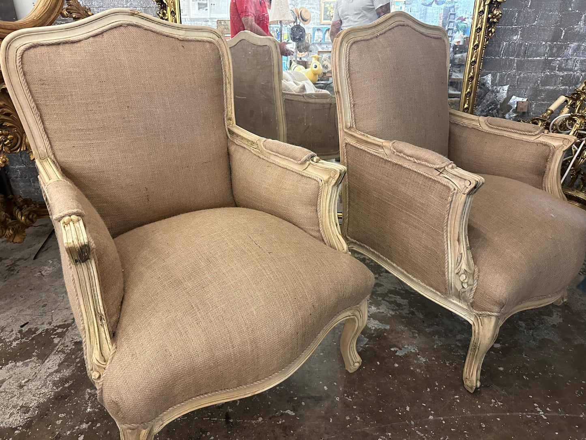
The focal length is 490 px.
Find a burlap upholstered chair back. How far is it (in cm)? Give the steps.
Position in the image: (133, 119)
Endpoints: (36, 42), (233, 201)
Span in the image = sqrt((233 - 36)^2 + (201 - 42)^2) = 253 px
Physical span ≈ 67.8 cm
Depth = focal length * physical span / span in the image = 490 * 67.8 / 253 = 131.3 cm
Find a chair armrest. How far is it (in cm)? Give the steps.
Position in the image: (83, 264)
Endpoints: (48, 158), (99, 382)
Span in the image = sqrt((99 - 48)^2 + (382 - 158)^2) = 230 px
Physical span ≈ 44.6 cm
Depth = focal length * physical span / span in the image = 490 * 44.6 / 230 = 95.0 cm
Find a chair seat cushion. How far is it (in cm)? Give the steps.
Position in the image: (218, 306)
Endpoints: (106, 367), (347, 254)
Span in the image = sqrt((347 - 106)^2 + (367 - 254)^2) = 266 px
Physical span ≈ 56.8 cm
Depth = focal length * physical span / span in the image = 490 * 56.8 / 266 = 104.6 cm
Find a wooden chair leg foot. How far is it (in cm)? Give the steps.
Position in the image: (479, 348)
Endpoints: (467, 389), (488, 316)
Span in the image = sqrt((488 - 467)^2 + (389 - 316)^2) = 76 px
Physical span ≈ 20.1 cm
Depth = focal length * physical span / span in the image = 490 * 20.1 / 76 = 129.6 cm
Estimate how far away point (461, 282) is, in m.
1.248
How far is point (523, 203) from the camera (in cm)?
140.7
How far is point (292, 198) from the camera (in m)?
1.295
